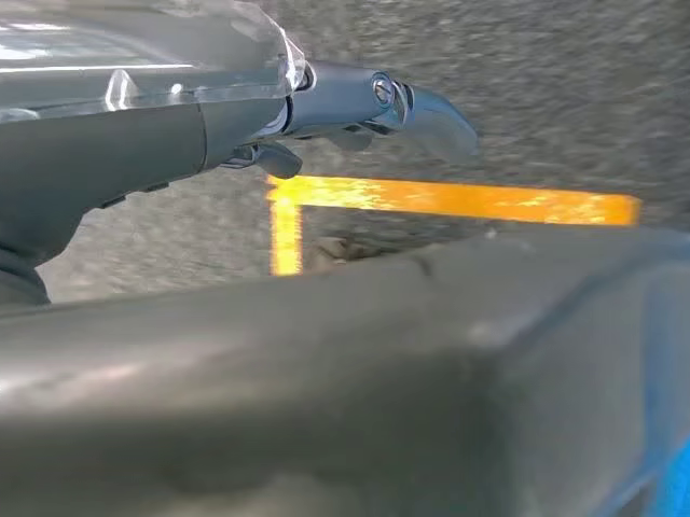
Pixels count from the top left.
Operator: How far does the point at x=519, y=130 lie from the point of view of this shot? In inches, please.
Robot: 14.9 in.
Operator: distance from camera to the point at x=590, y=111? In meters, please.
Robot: 0.355 m.
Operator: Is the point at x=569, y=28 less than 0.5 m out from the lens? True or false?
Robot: True.
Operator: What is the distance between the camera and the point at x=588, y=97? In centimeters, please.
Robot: 35.3 cm.
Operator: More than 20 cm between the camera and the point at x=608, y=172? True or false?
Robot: True.
